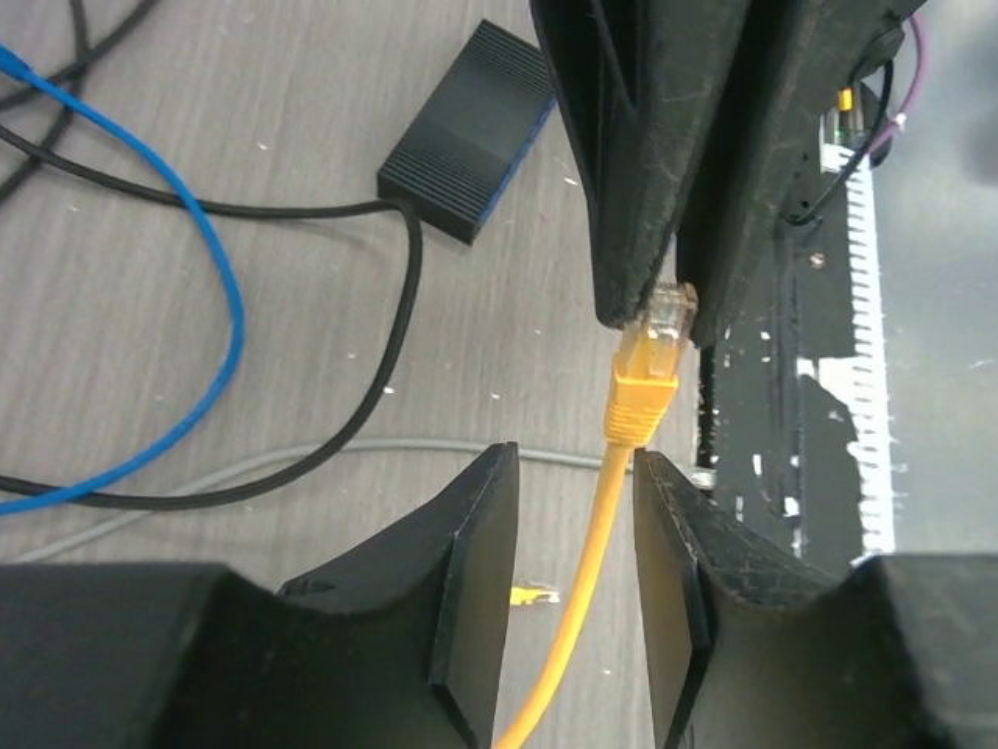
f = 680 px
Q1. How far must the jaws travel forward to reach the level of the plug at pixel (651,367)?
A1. 9 mm

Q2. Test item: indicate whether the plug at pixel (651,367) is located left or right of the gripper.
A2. right

